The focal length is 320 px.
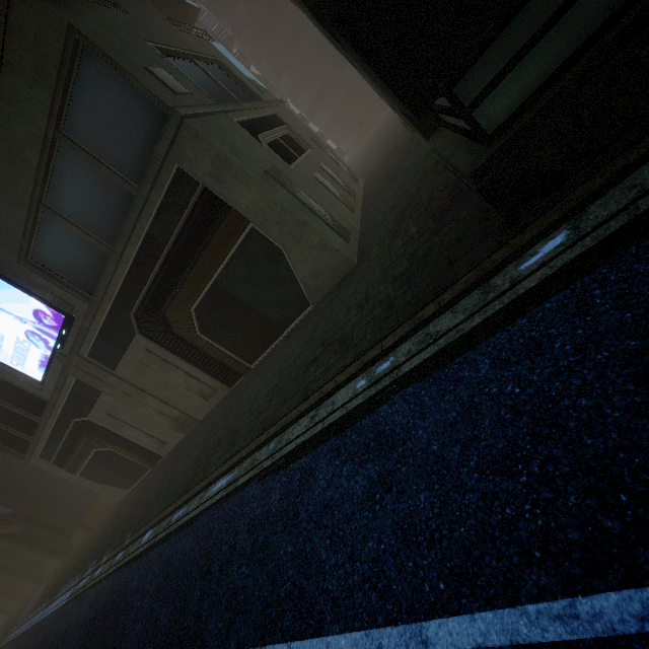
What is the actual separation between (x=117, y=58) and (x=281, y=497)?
1073 centimetres

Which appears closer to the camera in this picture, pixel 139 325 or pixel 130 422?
pixel 139 325

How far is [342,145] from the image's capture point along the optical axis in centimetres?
4609

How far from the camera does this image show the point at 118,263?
36.4 feet

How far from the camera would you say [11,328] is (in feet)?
43.9

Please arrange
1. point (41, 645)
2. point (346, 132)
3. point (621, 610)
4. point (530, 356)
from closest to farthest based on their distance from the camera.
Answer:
point (621, 610) → point (530, 356) → point (41, 645) → point (346, 132)

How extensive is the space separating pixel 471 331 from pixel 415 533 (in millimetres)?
2419

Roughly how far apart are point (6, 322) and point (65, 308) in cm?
304

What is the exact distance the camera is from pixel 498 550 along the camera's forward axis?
2471 millimetres

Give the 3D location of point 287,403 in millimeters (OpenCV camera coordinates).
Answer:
(-886, 1881, 7766)

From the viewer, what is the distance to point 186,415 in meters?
15.6

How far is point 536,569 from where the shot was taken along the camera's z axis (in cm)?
222

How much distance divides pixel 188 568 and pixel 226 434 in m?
3.98

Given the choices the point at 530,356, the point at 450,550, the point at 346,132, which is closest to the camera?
the point at 450,550

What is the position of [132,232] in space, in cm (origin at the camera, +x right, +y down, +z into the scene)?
(-616, -294, 1040)

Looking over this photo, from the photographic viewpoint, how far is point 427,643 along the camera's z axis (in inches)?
97.7

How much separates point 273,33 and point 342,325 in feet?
150

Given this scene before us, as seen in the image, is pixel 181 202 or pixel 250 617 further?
pixel 181 202

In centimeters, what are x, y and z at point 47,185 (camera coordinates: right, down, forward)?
(-859, -432, 1005)

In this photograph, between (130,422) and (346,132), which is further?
(346,132)

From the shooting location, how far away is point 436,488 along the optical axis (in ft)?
10.6

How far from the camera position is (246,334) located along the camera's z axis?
40.6 feet

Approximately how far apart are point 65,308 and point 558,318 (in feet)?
51.0
